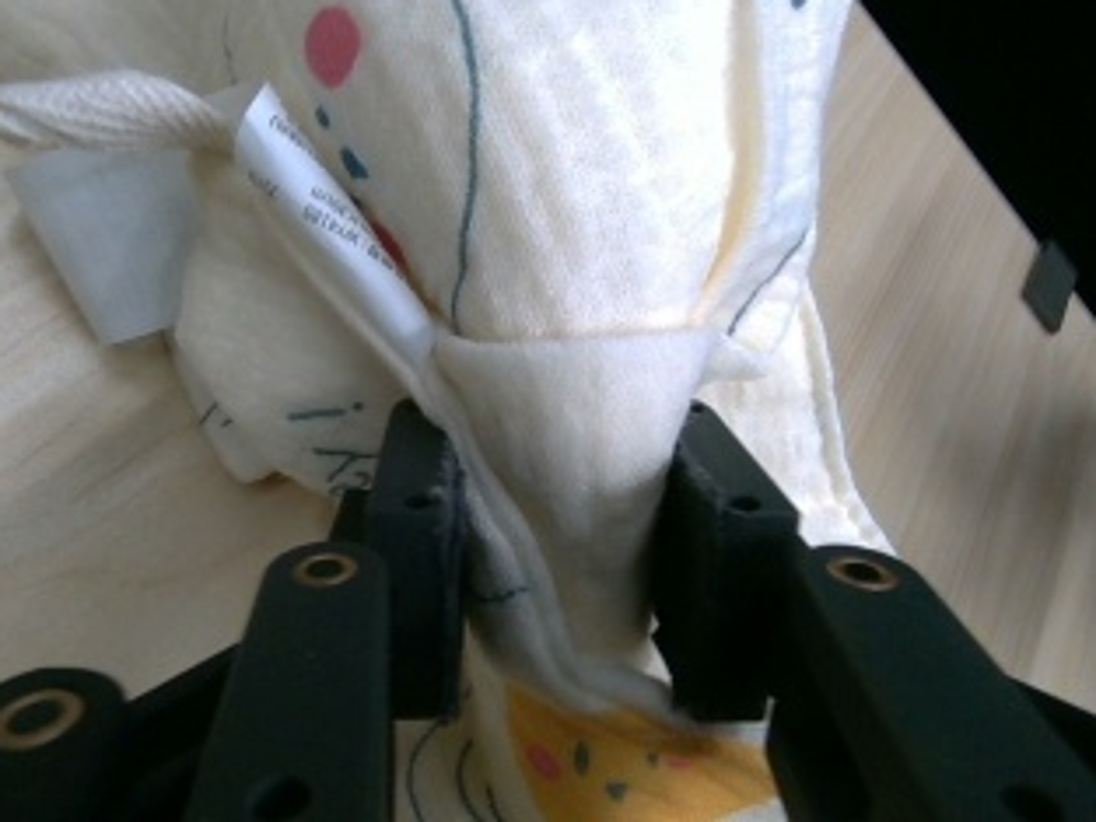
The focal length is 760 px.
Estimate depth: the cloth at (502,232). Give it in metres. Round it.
0.08 m

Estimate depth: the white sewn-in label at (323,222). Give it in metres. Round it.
0.08 m

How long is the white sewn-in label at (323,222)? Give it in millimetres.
32 mm

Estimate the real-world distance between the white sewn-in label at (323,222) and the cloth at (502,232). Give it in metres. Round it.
0.02 m

